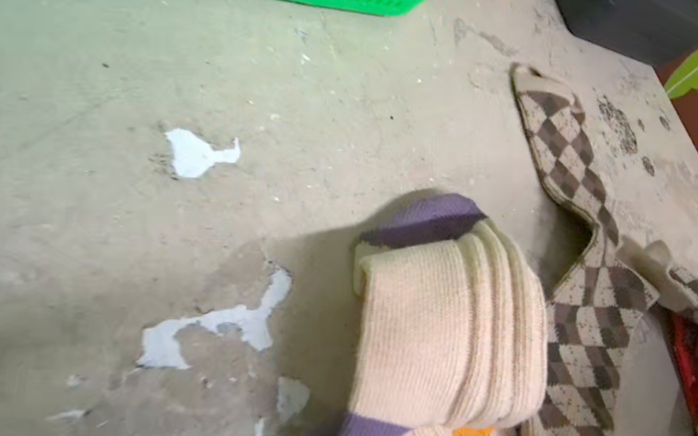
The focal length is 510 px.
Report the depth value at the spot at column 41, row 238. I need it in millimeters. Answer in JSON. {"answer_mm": 169}
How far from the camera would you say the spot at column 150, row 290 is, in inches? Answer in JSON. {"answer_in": 7.1}
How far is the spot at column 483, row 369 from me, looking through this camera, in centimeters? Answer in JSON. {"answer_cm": 17.9}
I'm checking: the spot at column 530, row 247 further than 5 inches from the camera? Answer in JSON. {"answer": true}
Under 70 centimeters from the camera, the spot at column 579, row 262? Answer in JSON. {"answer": true}
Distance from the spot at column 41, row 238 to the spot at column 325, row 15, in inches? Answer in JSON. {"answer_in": 7.1}
